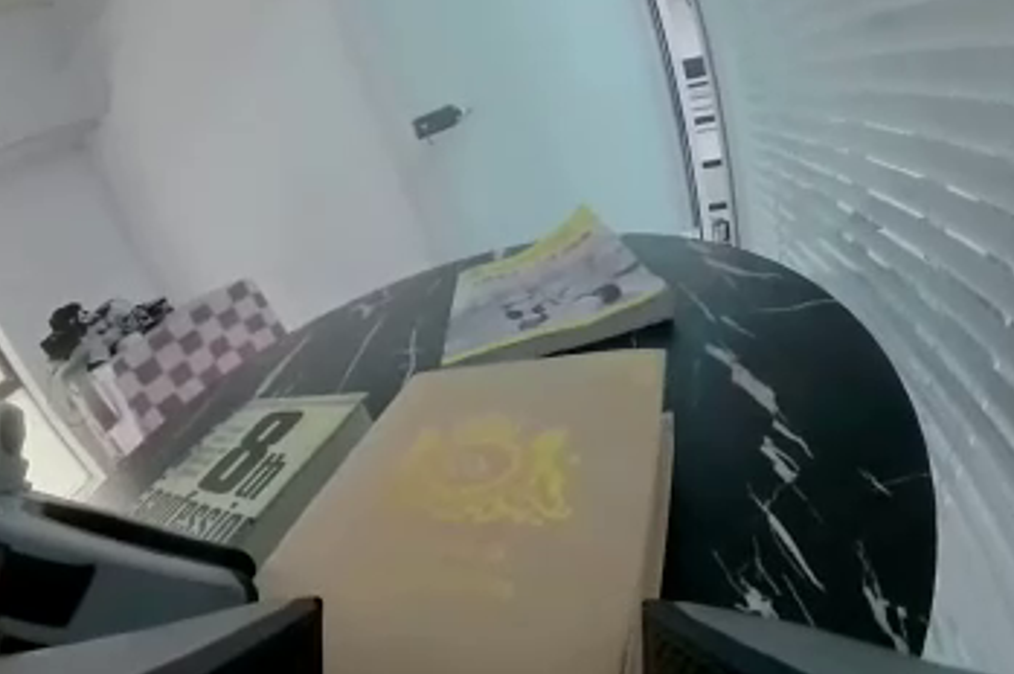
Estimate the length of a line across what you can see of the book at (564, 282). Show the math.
Actual size ≈ 18.2 cm
Edges: (450, 318), (636, 260)
Apparent size = √((636 - 450)² + (318 - 260)²) = 195 px
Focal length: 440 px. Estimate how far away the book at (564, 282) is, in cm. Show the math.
Distance from the camera = focal length × actual size / apparent size = 440 × 18.2 / 195 = 41.1 cm
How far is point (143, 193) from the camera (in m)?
2.050
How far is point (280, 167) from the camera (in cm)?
174.5
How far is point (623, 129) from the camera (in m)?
1.306
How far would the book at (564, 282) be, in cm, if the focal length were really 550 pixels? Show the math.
Distance from the camera = focal length × actual size / apparent size = 550 × 18.2 / 195 = 51.3 cm
